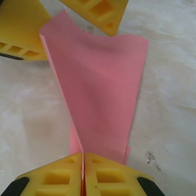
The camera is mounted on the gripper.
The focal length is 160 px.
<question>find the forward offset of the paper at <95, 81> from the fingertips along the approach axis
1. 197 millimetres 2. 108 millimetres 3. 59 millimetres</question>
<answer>3</answer>
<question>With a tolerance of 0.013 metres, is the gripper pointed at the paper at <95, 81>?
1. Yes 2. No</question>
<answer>2</answer>
